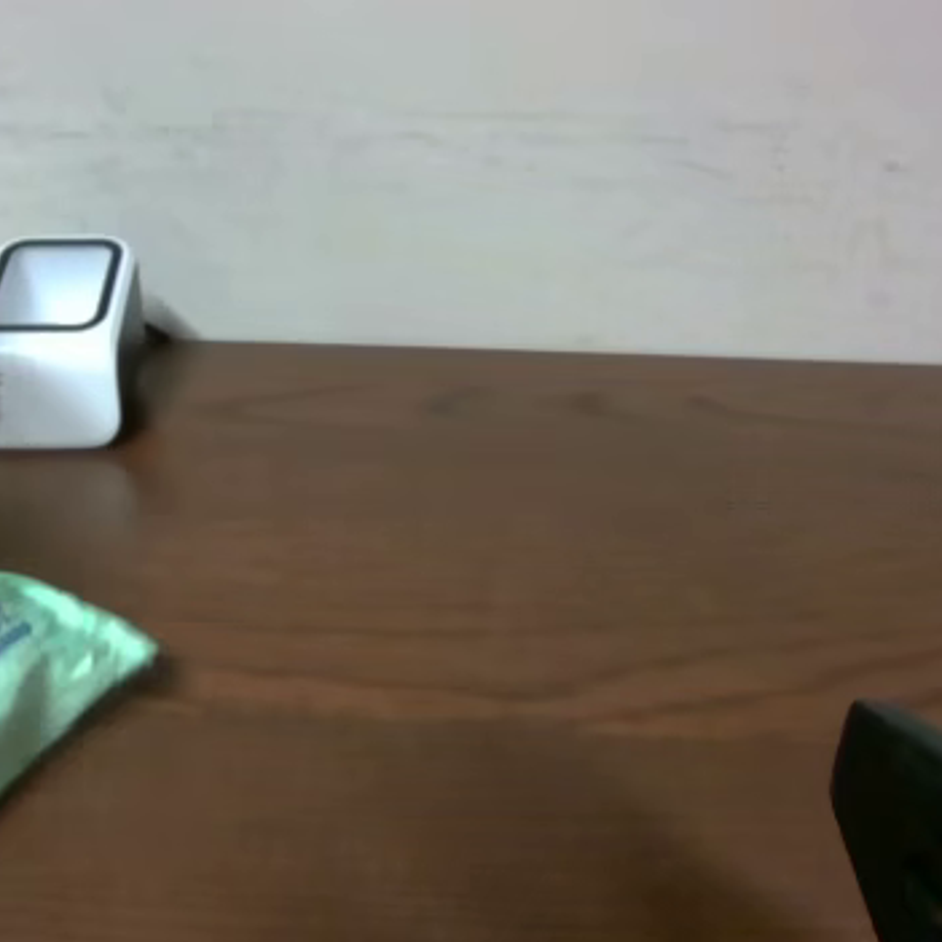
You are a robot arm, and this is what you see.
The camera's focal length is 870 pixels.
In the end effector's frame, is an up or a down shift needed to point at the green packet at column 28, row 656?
down
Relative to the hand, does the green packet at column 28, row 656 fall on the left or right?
left
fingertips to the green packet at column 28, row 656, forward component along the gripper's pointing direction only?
0.154 metres
